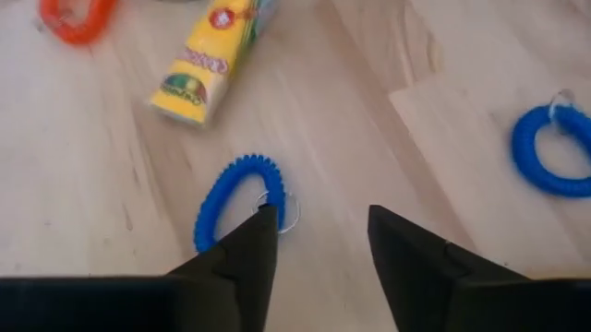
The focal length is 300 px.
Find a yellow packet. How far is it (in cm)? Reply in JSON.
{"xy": [189, 93], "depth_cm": 15.5}
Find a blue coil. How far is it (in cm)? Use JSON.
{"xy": [253, 164], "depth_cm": 15.8}
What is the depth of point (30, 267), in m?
0.153
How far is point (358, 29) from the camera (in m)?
0.186
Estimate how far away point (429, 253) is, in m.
0.068
